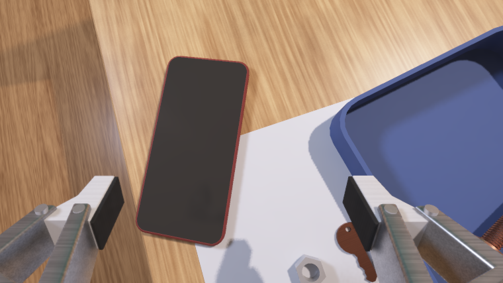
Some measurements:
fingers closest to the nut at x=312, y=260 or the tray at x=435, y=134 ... The nut.
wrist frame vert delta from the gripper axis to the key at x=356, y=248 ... Down 10 centimeters.
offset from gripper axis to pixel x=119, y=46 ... Left 11 centimeters, up 2 centimeters.
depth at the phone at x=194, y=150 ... 25 centimeters.
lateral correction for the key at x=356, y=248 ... Right.
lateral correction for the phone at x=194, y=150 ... Left.
